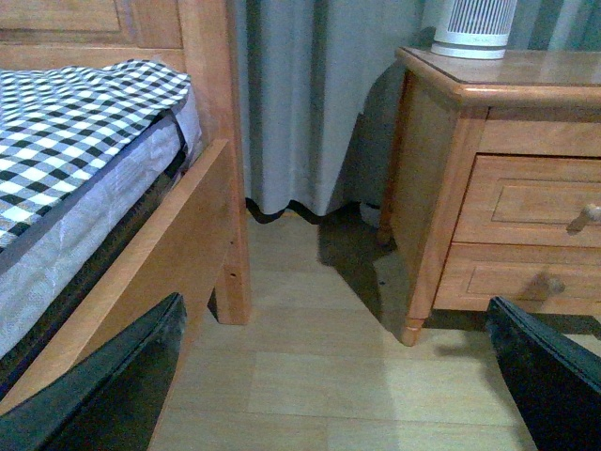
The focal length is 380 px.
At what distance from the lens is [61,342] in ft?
0.73

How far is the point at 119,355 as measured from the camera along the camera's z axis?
0.243 feet

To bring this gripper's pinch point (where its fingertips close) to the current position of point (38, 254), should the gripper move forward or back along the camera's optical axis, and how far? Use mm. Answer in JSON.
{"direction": "forward", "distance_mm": 120}

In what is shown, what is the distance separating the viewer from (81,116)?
0.32 meters

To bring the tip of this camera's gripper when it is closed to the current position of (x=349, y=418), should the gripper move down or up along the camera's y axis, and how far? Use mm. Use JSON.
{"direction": "down", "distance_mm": 278}

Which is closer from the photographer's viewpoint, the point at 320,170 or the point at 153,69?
the point at 153,69

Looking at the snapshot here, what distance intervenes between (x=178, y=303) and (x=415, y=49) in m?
0.79

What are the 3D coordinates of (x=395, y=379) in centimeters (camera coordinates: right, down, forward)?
(16.8, 26.0, 65.4)

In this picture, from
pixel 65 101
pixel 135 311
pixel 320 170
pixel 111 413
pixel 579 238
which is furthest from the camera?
pixel 320 170

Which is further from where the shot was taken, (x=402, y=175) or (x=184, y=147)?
(x=402, y=175)

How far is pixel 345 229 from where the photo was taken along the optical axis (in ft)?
3.59

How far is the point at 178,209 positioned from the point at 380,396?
1.546 ft

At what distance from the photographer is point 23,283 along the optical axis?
210mm

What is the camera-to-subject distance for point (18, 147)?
25.6cm

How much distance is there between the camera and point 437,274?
1.971ft

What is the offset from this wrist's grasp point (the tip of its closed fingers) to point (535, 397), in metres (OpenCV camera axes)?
(0.043, 0.015, -0.020)

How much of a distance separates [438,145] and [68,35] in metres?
0.53

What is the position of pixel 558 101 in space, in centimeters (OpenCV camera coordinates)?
(31.4, -15.8, 45.2)

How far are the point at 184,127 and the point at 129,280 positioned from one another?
0.23m

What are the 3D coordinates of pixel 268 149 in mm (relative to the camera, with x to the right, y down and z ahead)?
(-81, -204, 947)

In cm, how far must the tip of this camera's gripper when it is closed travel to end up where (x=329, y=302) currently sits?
73.2

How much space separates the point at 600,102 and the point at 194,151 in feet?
1.65

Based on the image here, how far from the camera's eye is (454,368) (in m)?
0.67

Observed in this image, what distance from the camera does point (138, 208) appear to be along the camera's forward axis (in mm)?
347

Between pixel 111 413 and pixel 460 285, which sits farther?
pixel 460 285

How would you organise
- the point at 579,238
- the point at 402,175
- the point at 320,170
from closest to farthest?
1. the point at 579,238
2. the point at 402,175
3. the point at 320,170

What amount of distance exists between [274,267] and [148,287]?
624 mm
